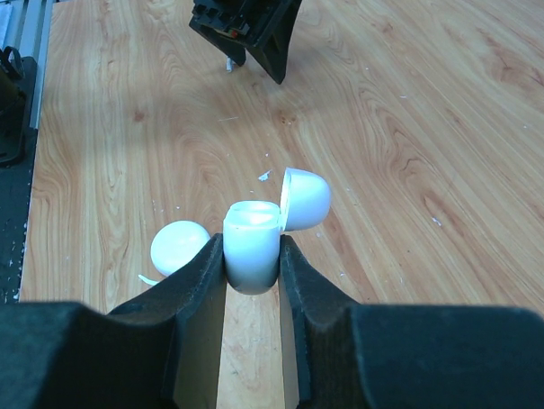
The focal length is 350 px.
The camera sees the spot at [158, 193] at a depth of 33.5 cm.
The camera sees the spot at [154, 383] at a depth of 5.8 cm.
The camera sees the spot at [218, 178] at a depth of 34.1 cm.
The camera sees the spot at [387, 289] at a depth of 27.2 cm.
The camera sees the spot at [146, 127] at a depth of 38.9 cm.
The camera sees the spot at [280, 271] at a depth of 12.5 cm.
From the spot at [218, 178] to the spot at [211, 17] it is 16.3 cm.
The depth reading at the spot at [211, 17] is 34.6 cm.
